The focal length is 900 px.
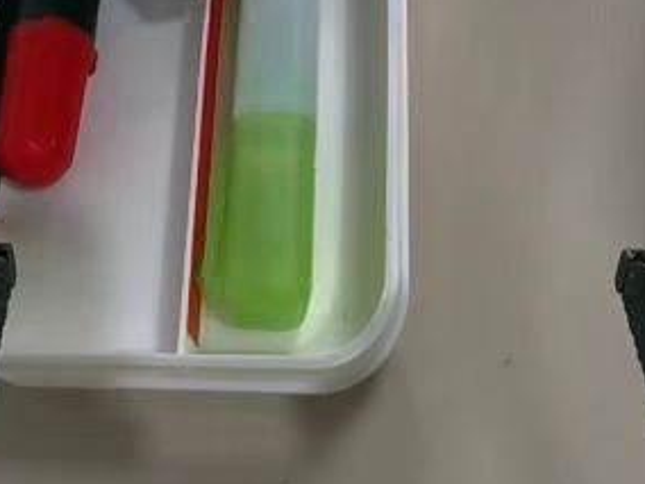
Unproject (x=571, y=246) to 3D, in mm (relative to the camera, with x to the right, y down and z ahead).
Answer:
(45, 1, 168)

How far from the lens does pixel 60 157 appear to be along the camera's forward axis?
0.154m

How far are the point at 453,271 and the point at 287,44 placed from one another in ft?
0.170

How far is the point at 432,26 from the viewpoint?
184 millimetres

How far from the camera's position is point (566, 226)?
0.556ft

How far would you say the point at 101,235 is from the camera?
160 mm

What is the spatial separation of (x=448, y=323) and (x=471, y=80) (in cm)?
5.0

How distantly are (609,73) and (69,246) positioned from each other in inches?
4.35

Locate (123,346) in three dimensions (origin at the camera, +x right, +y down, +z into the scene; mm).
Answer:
(-35, 18, 155)

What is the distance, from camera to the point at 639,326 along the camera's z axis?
0.103 meters

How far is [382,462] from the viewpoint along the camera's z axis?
15.7cm

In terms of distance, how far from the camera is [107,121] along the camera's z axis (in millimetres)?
166

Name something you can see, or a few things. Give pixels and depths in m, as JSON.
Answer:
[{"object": "lime-green highlighter", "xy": [271, 126], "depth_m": 0.157}]

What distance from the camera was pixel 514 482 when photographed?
6.10 inches

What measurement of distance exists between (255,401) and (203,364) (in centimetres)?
1.7
